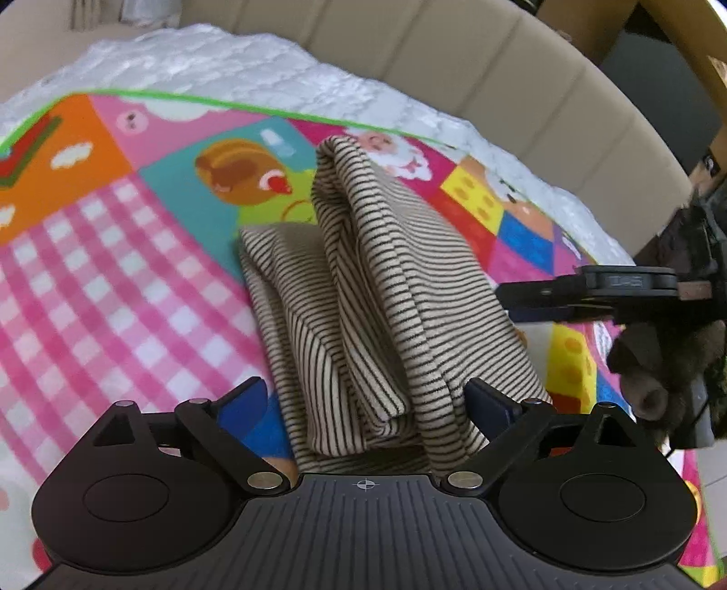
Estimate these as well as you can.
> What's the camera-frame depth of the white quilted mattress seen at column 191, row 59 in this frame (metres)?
It's roughly 0.406 metres from the lens.
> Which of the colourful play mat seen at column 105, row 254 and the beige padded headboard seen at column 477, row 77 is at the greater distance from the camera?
The beige padded headboard is the farther one.
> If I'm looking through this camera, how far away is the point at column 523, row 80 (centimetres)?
Roughly 57.7 centimetres from the viewpoint.
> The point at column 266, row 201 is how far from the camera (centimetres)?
The point at column 266, row 201 sits about 27.2 centimetres away.
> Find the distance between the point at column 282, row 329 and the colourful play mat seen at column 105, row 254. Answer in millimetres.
Around 133 millimetres, point to point.
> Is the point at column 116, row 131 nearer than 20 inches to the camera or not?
yes
